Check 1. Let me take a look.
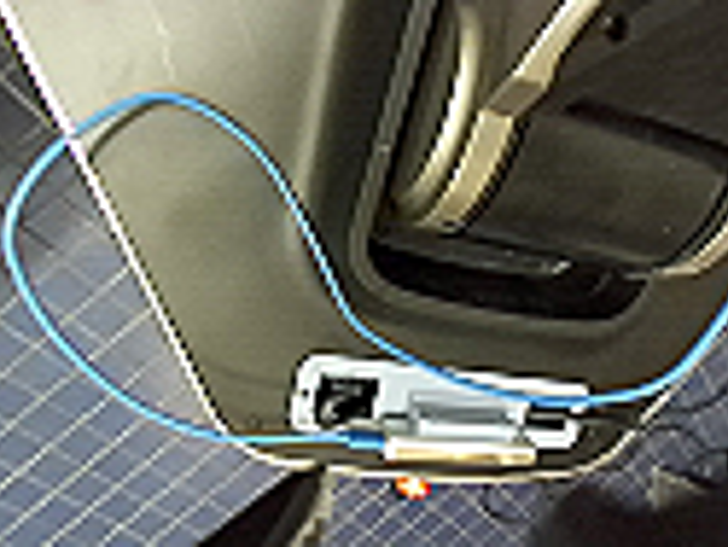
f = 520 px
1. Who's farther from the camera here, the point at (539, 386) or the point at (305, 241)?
The point at (539, 386) is more distant.
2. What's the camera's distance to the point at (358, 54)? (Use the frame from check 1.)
Depth: 0.281 meters.
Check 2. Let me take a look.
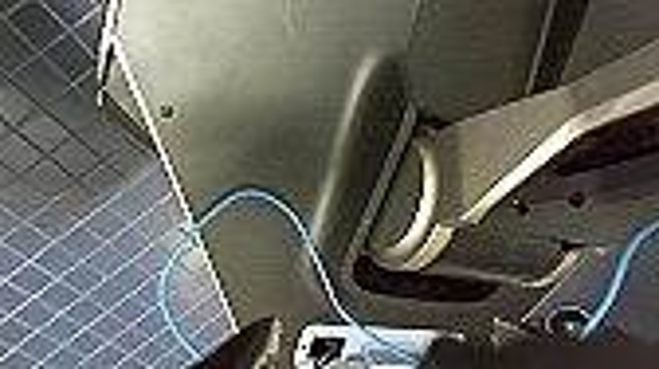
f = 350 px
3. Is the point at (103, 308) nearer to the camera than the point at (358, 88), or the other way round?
The point at (358, 88), I think.
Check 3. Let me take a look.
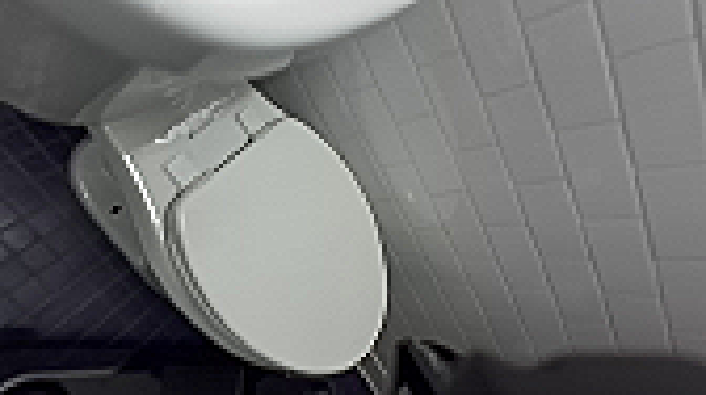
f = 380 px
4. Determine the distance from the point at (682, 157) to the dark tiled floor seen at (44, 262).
Roughly 1.079 meters in a straight line.
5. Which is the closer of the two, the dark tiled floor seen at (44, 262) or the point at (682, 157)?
The point at (682, 157) is closer to the camera.
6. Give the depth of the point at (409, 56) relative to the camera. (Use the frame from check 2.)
The camera is 0.350 meters from the point at (409, 56).
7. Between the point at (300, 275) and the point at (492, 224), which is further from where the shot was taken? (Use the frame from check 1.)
The point at (300, 275) is deeper.
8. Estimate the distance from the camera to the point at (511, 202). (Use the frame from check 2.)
The point at (511, 202) sits about 0.228 meters away.
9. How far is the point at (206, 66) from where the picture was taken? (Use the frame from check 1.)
I'd say 0.277 meters.
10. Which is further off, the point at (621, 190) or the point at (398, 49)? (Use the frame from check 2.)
My answer is the point at (398, 49).
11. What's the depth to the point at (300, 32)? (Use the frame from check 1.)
Its depth is about 0.281 meters.
